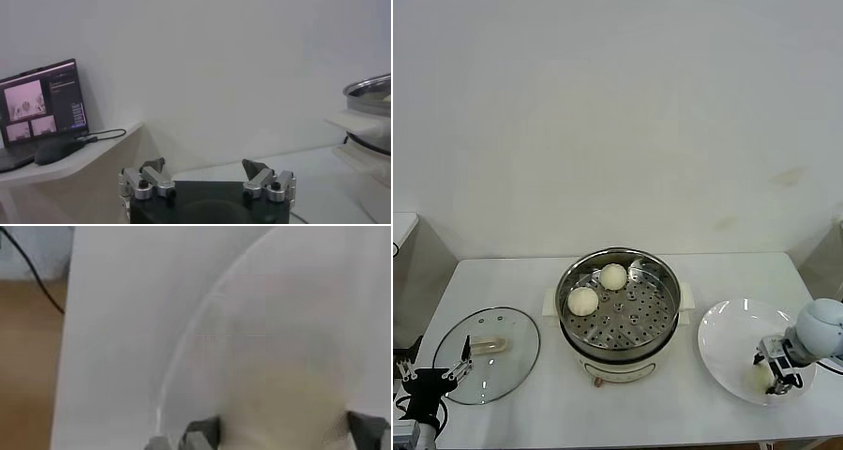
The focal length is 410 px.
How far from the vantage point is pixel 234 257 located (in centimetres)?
24.3

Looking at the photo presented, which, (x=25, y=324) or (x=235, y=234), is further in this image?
(x=25, y=324)

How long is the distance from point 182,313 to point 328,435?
4.49 inches

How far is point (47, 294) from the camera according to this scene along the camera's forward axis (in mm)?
953

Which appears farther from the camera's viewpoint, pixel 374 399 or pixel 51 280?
pixel 51 280

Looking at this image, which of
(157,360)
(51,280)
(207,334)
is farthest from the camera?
(51,280)

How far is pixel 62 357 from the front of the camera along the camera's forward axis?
0.253 meters

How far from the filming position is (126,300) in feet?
0.814

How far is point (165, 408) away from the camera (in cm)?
23.4

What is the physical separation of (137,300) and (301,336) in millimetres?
97

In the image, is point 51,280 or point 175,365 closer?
point 175,365

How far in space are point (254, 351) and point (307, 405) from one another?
1.82 inches

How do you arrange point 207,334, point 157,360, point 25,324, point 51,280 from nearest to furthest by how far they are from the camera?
point 207,334 → point 157,360 → point 51,280 → point 25,324

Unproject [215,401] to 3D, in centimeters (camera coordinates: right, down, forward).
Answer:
(1.3, 3.8, 25.4)

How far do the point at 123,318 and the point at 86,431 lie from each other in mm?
69

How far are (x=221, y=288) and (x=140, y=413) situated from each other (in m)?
0.090

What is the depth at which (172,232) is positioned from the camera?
24.4 cm

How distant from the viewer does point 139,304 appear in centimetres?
24.8

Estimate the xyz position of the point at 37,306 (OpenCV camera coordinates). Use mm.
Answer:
(-372, -79, 1070)

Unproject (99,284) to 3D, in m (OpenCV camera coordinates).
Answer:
(-0.054, -0.031, 0.249)

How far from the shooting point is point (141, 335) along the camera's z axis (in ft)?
0.816

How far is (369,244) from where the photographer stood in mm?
222

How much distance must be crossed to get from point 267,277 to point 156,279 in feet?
0.217
